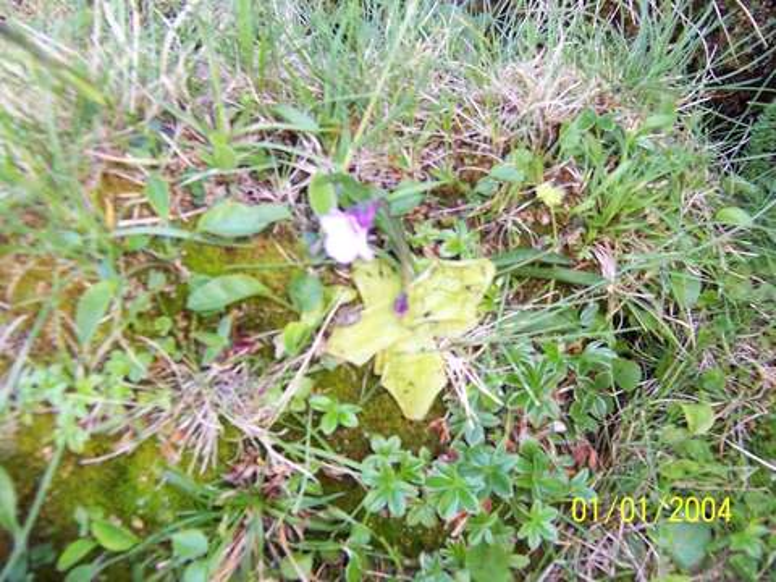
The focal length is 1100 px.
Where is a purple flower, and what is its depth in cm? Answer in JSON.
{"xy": [348, 233], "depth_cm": 38.3}
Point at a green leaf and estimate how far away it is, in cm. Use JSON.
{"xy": [561, 275], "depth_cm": 42.4}
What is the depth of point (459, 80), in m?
0.461
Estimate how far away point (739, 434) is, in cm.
42.7
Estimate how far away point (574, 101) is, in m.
0.450
